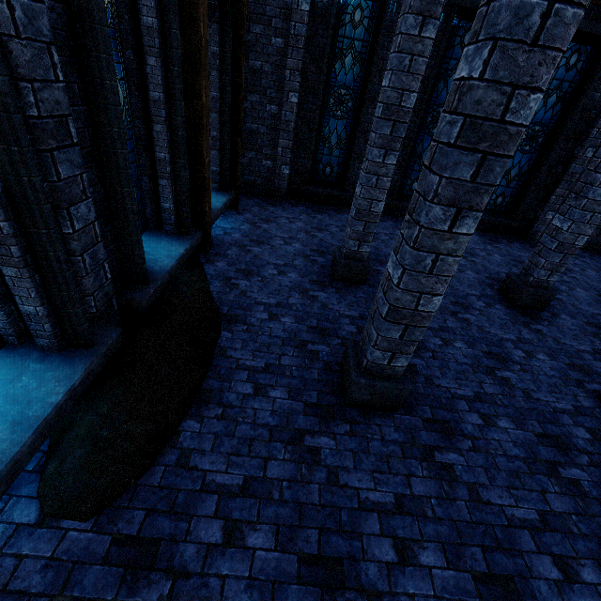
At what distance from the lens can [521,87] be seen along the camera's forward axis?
1971mm

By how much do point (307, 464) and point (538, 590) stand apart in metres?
2.17

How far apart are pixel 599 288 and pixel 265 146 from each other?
10.3m

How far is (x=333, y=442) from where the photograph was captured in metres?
3.36

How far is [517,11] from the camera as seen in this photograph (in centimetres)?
178

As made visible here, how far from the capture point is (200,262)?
19.9 ft

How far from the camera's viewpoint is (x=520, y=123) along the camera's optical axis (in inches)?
82.0

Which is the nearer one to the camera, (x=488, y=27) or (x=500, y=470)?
(x=488, y=27)

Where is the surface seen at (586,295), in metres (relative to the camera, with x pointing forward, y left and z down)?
(7.67, -7.30, -0.13)

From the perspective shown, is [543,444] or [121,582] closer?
[121,582]

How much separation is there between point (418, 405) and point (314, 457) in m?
1.64

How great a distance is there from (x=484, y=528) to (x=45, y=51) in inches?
220

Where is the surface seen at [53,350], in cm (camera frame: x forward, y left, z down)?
(297, 245, 50)

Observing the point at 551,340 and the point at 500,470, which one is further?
the point at 551,340

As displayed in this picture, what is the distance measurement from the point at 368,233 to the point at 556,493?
4.45m

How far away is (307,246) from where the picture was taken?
7.51 m

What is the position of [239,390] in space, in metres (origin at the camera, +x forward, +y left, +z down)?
(3.73, 0.75, 1.11)

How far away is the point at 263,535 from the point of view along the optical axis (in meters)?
2.57

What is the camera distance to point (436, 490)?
3.10 meters

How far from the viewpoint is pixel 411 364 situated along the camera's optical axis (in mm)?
4582

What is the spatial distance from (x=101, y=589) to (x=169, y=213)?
15.7 ft

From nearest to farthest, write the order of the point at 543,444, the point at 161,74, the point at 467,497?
the point at 467,497 → the point at 543,444 → the point at 161,74

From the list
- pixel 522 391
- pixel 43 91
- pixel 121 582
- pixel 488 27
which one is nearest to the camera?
pixel 488 27
